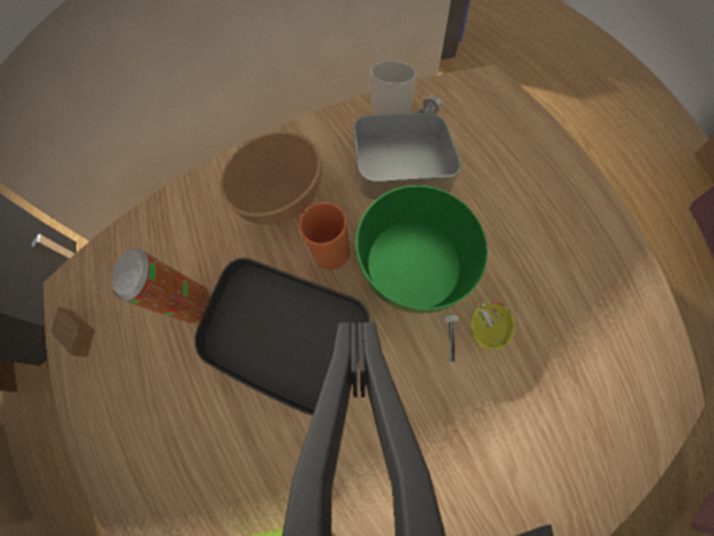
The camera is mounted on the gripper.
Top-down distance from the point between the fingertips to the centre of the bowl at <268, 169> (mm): 228 mm
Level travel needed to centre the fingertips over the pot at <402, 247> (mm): 119 mm
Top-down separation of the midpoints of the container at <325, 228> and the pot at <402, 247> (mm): 101 mm
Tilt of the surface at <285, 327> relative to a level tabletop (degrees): 0°
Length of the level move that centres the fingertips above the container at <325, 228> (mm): 126 mm
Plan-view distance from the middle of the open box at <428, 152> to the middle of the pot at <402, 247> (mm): 157 mm
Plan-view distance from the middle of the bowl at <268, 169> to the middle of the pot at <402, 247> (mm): 197 mm
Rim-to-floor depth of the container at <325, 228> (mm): 72 mm
